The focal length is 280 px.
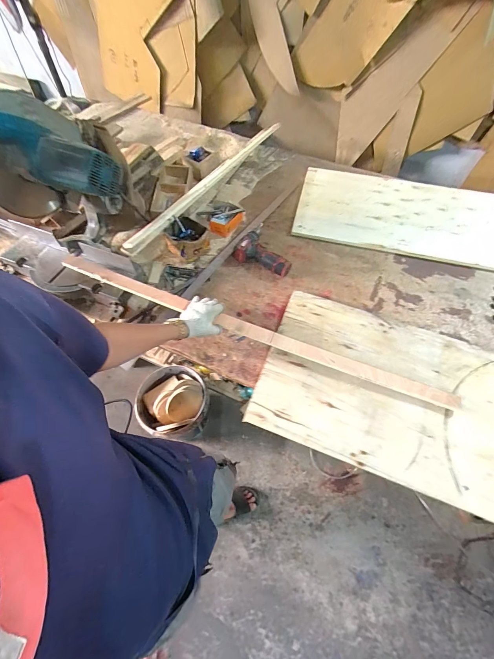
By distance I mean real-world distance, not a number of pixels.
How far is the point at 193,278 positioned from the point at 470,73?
129.5 cm

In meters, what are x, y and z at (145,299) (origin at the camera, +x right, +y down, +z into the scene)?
(-0.290, -0.087, 0.789)

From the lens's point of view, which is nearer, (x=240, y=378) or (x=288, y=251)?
(x=240, y=378)

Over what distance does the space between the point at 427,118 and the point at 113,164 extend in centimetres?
134.8

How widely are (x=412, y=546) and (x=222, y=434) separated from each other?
0.90 meters

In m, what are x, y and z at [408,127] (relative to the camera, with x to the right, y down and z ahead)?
(0.725, -0.908, 1.241)

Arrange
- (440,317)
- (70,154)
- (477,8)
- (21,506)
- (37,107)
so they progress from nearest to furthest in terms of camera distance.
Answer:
(21,506) → (70,154) → (37,107) → (440,317) → (477,8)

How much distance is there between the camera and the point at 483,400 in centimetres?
67.0

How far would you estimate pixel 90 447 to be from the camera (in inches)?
9.61

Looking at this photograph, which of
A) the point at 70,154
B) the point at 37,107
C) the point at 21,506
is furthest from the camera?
the point at 37,107

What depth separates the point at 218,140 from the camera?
48.83 inches

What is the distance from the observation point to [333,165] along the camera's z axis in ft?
3.52

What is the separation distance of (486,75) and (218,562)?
211.4cm

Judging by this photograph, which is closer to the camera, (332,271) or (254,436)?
(332,271)

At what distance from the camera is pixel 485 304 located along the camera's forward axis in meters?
0.82

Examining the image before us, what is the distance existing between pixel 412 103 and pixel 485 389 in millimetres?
1224

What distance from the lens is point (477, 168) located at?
50.97 inches

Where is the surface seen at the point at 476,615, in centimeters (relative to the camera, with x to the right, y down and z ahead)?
(85.0, 105.6, 102.2)

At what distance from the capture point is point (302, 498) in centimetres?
120.1

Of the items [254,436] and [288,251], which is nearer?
[288,251]

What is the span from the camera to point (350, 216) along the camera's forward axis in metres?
0.97

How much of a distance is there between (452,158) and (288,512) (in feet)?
5.89

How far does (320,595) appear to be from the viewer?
3.429 feet
